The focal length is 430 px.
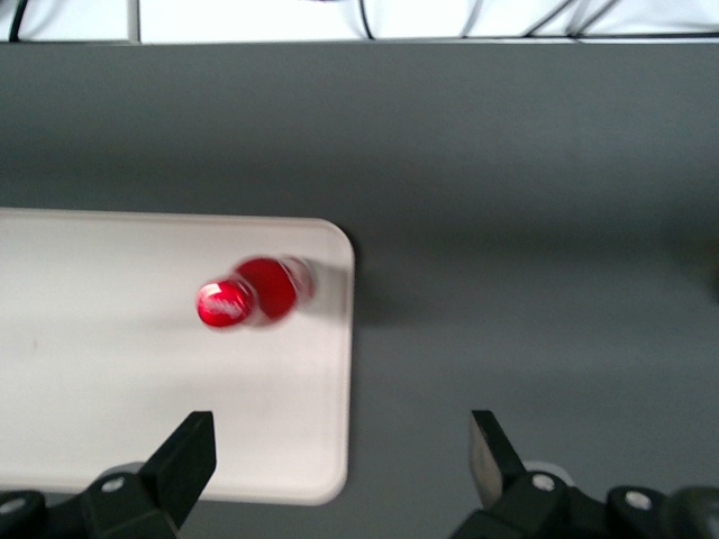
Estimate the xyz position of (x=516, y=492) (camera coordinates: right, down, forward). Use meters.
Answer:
(0.032, 0.047, 0.091)

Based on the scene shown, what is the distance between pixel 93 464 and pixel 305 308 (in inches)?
10.14

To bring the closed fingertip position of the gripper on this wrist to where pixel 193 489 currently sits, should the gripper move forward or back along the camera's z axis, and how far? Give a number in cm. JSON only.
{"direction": "back", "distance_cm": 3.0}

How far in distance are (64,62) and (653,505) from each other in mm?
527

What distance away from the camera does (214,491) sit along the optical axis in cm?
41.5

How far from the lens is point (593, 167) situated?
15.87 inches

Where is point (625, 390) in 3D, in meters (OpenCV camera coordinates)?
(0.248, 0.115, 0.409)

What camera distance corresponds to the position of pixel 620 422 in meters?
0.410

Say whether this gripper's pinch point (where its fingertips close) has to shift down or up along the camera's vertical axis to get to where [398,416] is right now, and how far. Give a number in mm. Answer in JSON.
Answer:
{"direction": "down", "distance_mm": 86}

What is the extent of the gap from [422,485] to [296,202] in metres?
0.296

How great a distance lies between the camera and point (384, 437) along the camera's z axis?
413 millimetres

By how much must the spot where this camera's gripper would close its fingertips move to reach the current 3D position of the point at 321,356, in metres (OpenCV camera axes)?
(-0.031, 0.028, 0.254)

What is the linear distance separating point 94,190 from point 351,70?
10.56 inches

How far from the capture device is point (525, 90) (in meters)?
0.401

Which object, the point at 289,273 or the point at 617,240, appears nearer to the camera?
the point at 289,273

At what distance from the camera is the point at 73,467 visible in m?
0.417

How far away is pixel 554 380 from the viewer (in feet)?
1.343

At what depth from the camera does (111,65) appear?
404mm

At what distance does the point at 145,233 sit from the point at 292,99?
0.188 meters

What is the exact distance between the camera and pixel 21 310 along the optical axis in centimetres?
41.3

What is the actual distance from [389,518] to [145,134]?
435 millimetres

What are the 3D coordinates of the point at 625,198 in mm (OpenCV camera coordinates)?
(245, -67, 404)

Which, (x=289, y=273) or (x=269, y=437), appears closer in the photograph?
(x=289, y=273)

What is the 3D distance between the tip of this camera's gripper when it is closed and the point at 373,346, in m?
0.257
